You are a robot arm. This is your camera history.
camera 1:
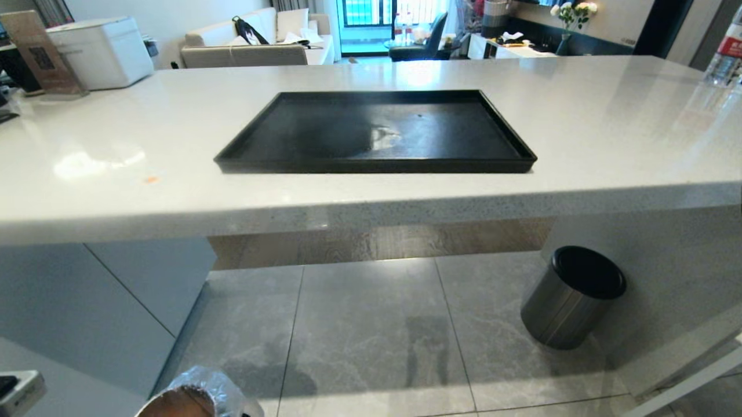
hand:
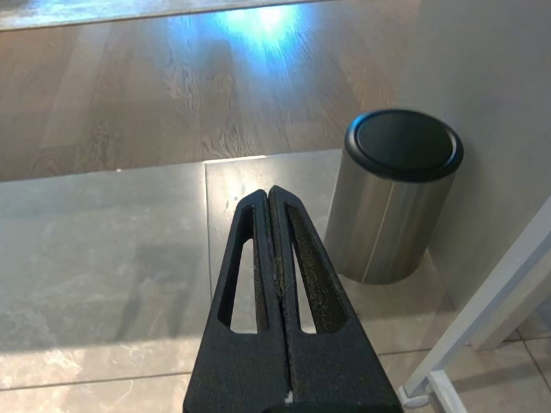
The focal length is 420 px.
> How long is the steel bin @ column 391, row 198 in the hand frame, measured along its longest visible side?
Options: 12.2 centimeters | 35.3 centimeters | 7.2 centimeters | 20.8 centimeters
35.3 centimeters
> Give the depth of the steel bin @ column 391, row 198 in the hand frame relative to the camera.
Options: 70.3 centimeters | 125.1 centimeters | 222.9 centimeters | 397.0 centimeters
70.3 centimeters
